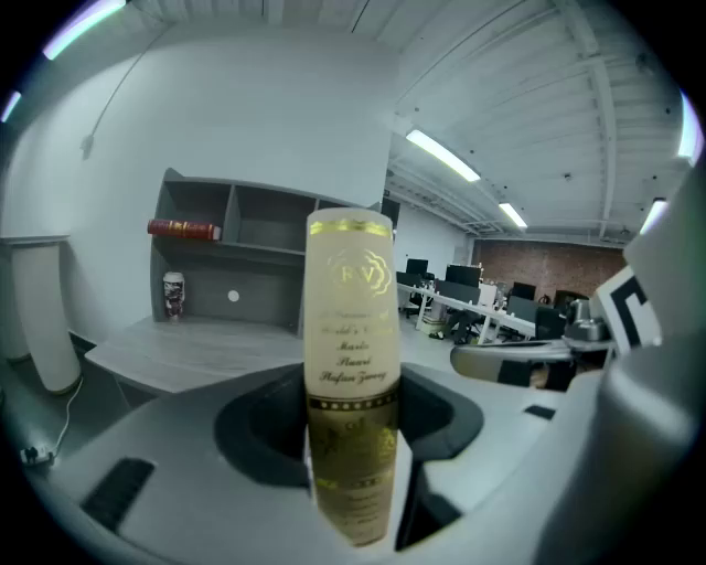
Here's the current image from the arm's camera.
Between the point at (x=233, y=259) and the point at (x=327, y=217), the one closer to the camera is the point at (x=327, y=217).
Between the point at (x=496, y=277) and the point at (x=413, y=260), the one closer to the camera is the point at (x=413, y=260).
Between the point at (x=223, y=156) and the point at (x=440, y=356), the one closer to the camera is the point at (x=223, y=156).
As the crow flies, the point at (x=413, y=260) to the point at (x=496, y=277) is 282.3cm.
